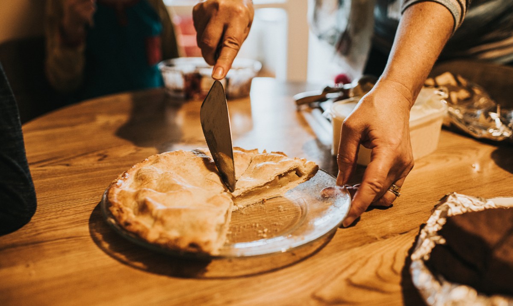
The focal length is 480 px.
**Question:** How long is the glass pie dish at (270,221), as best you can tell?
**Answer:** 22.7 centimetres

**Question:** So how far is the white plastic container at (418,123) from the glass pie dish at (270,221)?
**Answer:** 26.0 centimetres

